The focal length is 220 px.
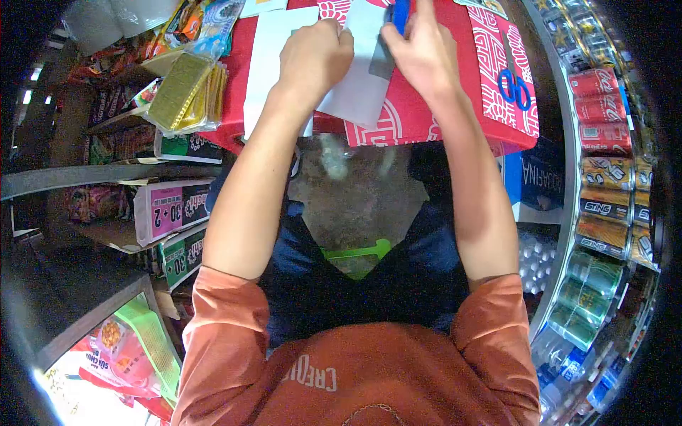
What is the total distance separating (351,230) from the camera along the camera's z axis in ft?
2.487

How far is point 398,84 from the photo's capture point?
24.8cm

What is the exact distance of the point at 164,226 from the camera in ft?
1.115

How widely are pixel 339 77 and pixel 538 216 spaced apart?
63.3 cm

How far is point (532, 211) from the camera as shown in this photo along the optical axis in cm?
41.3

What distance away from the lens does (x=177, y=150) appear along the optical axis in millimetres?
349

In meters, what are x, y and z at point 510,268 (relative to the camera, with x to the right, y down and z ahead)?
(0.223, 0.069, 0.202)

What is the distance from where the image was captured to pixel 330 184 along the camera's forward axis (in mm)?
748

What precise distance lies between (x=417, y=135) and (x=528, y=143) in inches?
9.63

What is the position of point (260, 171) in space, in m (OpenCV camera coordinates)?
(-0.069, -0.040, 0.196)

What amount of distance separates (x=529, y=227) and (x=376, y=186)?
526 millimetres

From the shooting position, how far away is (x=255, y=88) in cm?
25.6

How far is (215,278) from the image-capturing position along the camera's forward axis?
0.197 m

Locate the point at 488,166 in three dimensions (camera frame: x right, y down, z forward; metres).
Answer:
(0.169, -0.052, 0.189)

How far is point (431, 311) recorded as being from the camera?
12.48 inches

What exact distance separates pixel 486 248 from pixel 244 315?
0.902 ft
